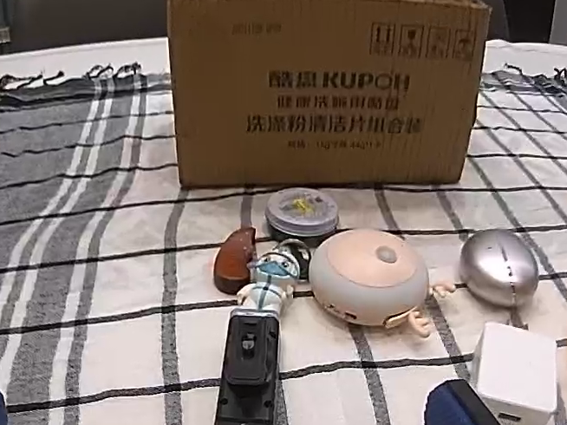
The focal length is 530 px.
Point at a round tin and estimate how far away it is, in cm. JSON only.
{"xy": [301, 212], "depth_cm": 35.1}
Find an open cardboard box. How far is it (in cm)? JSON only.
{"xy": [324, 89], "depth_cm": 35.8}
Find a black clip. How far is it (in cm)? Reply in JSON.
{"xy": [246, 380], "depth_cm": 22.2}
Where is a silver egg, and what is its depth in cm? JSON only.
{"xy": [498, 267], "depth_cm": 28.7}
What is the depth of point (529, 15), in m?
2.771
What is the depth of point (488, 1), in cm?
84.2
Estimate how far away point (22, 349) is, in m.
0.284
